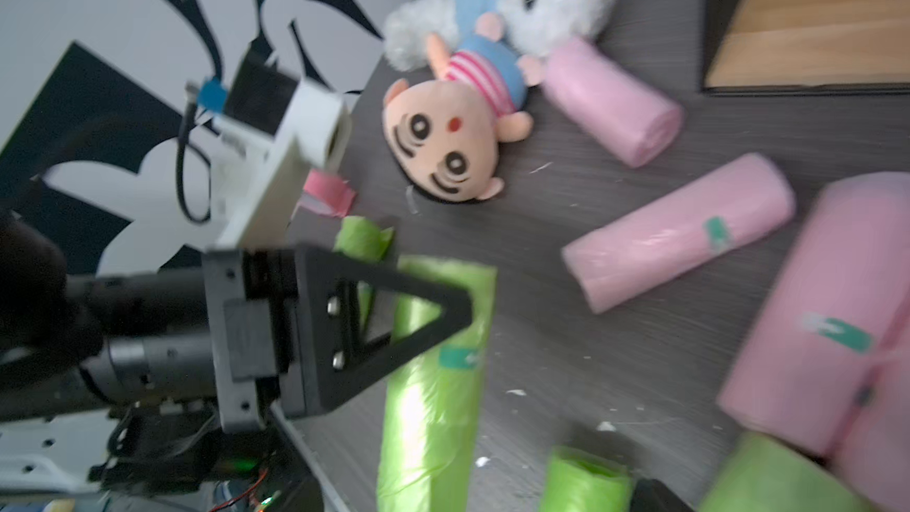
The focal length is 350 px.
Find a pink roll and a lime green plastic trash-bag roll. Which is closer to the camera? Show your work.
Pink roll: at (729, 207), depth: about 21.6 cm
Lime green plastic trash-bag roll: at (436, 386), depth: about 18.1 cm
Compare the depths: 18.1 < 21.6
Closer: lime green plastic trash-bag roll
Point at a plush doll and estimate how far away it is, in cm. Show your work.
Pixel: (447, 118)
Edges: (413, 183), (511, 49)
Span in the image = sqrt((511 - 413)^2 + (183 - 49)^2) = 166 px
True span: about 16.0 cm
Distance from the camera = focal length * true span / span in the image = 350 * 16.0 / 166 = 33.7 cm
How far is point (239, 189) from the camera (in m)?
0.16
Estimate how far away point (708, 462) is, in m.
0.22
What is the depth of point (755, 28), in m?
0.28
